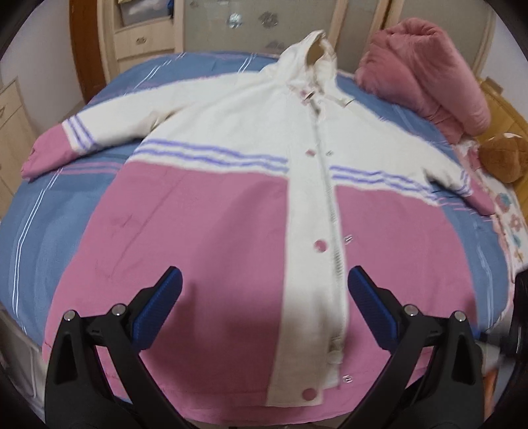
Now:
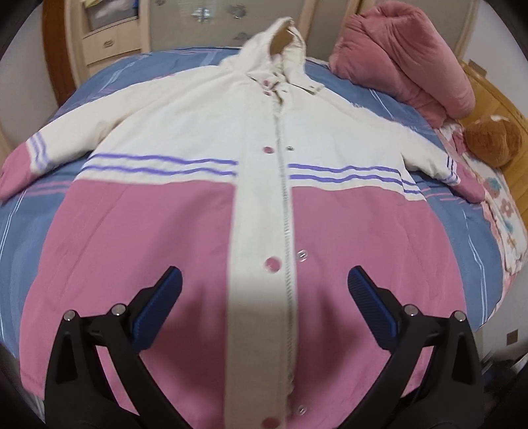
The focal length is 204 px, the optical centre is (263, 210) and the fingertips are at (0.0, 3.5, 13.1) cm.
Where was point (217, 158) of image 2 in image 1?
[270, 155]
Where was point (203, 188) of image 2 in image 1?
[260, 179]
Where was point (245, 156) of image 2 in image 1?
[293, 156]
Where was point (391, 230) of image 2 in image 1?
[413, 229]
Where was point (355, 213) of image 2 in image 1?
[384, 210]
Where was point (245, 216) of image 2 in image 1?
[298, 205]
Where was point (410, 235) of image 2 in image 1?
[429, 236]
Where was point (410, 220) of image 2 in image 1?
[429, 223]
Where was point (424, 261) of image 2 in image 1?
[440, 260]
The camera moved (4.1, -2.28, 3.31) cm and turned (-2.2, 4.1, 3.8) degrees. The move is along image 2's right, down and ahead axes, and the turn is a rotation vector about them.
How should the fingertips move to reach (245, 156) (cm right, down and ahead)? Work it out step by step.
Match in image 1: (293, 156)
Lens distortion: small
Without the rotation = (293, 156) rotated by (2.2, -4.1, -3.8) degrees = (275, 147)
Shift in x = 275 − 245 = 30 px
Pixels from centre = 275 − 263 = 12 px
Depth = (focal length × move right − pixels from centre × move ahead) ÷ shift = (204 × 4.1 − 12 × 3.31) ÷ 30 = (836.4 − 39.72) ÷ 30 = 796.68 ÷ 30 = 26.6 cm
Right of the camera ≈ -2.4 cm
Down from the camera ≈ -7.3 cm
From the fingertips = (right, down, depth) − fingertips = (-2.4, -7.3, 26.6) − (0.0, 3.5, 13.1) = (-2.4, -10.8, 13.5) cm
Would the fingertips close on that exact spot? no
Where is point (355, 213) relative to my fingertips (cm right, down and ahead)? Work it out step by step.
Match in image 1: (384, 210)
Lens distortion: large, but it mostly cancels out here
Without the rotation = (384, 210) rotated by (2.2, -4.1, -3.8) degrees = (365, 195)
Shift in y = 195 − 213 = -18 px
Pixels from centre = 195 − 210 = -15 px
Depth = (focal length × move down − pixels from centre × move ahead) ÷ shift = (204 × (-2.28) − (-15) × 3.31) ÷ (-18) = (-465.12 − (-49.65)) ÷ (-18) = -415.47 ÷ (-18) = 23.1 cm
Right of the camera ≈ 11.2 cm
Down from the camera ≈ 0.3 cm
From the fingertips = (right, down, depth) − fingertips = (11.2, 0.3, 23.1) − (0.0, 3.5, 13.1) = (11.2, -3.2, 10.0) cm
Would the fingertips close on that exact spot? no
